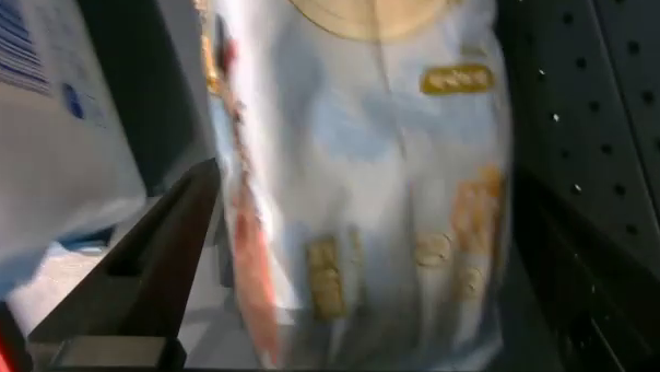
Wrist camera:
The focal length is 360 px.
Prompt: Depth reading at the spot at x=99, y=320? Round it.
Response: Roughly 7cm.

Prompt: Could you estimate how far the spot at x=508, y=41 is from the camera? Round it.
Response: Somewhere near 22cm.

Prompt: how far away is the spot at x=199, y=151 from the camera in this shot
Round it.
Response: Close to 16cm.

Prompt: Tell which is farther away: the spot at x=42, y=189 or the spot at x=629, y=159.
Response: the spot at x=629, y=159

Prompt: How far away does the spot at x=614, y=163 sit from the point where this was shot? Round it.
Response: It's 20cm away.

Prompt: Find the distance between the spot at x=46, y=141 and the camera. Round it.
Response: I'd estimate 8cm.

Prompt: The spot at x=46, y=141 is how far from the spot at x=99, y=320? Round it.
Response: Somewhere around 4cm.

